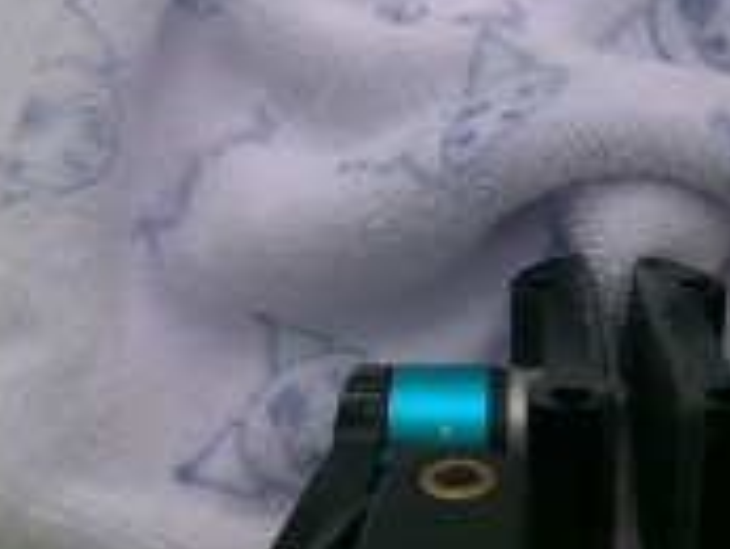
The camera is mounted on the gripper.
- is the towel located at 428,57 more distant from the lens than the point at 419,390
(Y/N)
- Y
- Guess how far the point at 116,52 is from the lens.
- 5 inches.
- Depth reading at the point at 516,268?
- Looks like 5 inches.
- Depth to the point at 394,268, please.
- About 5 inches from the camera.
